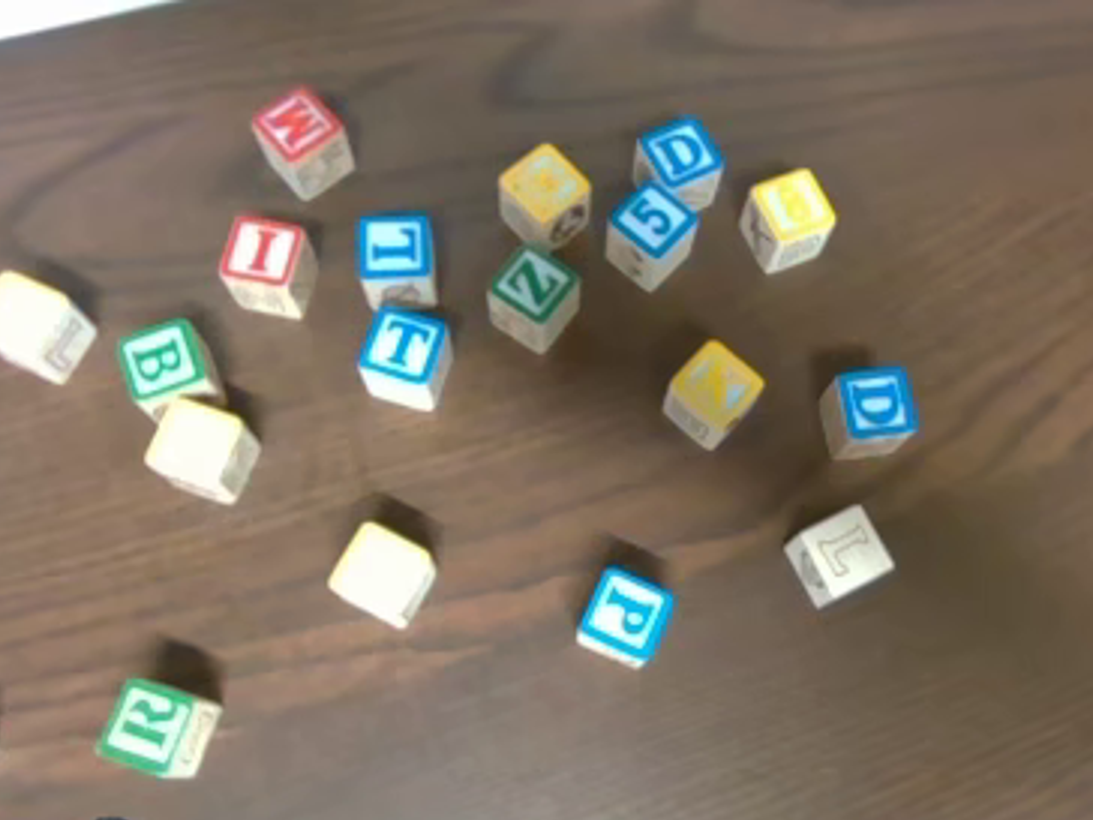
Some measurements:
the blue cube width across:
1.2 inches.
